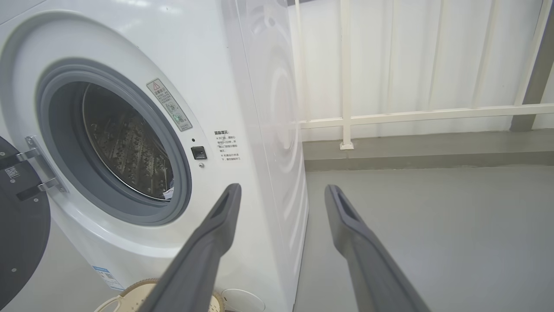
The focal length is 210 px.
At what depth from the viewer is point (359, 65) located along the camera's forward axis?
105.4 centimetres

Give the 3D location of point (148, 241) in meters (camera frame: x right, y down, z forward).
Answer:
(-0.304, 0.162, 0.502)

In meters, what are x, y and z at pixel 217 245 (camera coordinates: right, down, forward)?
(-0.022, 0.028, 0.080)

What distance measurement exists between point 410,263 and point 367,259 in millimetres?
695

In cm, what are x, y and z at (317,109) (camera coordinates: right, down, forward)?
(23.7, -35.7, 120.3)

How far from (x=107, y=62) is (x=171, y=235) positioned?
34.6cm

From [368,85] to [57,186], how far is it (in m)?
1.25

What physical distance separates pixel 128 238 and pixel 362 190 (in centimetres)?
88.1

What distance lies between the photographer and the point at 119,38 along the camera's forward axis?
0.28m

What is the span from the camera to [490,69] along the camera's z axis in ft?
3.04

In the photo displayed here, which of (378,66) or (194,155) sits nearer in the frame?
(194,155)

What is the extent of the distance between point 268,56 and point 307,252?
1.934ft

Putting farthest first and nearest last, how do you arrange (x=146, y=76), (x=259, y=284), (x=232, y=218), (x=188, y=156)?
(x=259, y=284) → (x=188, y=156) → (x=146, y=76) → (x=232, y=218)

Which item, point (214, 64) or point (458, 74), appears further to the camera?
point (458, 74)

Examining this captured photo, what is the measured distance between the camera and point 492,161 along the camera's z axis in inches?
37.27

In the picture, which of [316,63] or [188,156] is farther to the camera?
[316,63]

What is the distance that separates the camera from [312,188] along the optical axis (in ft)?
3.41

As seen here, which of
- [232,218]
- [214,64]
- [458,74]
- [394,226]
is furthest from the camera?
[458,74]

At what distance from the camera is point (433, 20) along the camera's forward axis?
2.944 feet

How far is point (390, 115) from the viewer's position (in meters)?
1.10

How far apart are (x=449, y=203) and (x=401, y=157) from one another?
31.6cm

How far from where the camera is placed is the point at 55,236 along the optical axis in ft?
3.27

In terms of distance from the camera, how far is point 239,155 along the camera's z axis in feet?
1.01
